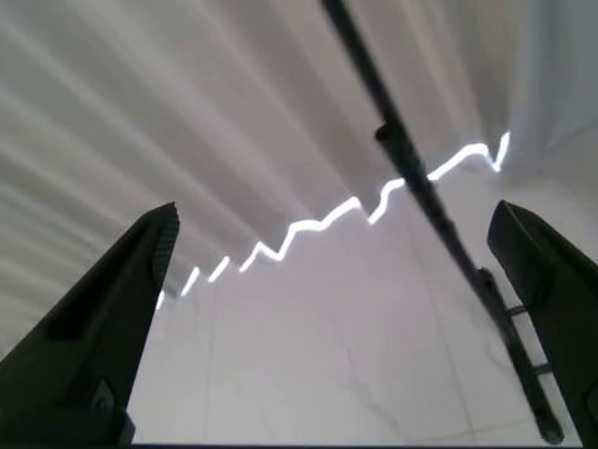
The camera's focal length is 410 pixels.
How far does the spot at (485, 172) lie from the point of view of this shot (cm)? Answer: 124.1 centimeters
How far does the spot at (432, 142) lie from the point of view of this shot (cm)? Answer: 127.0 centimeters
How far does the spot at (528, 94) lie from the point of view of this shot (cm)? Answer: 117.9 centimeters
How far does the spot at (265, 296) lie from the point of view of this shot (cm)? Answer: 143.1 centimeters
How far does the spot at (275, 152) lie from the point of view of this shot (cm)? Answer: 122.9 centimeters
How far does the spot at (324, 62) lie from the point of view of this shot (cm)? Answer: 103.7 centimeters
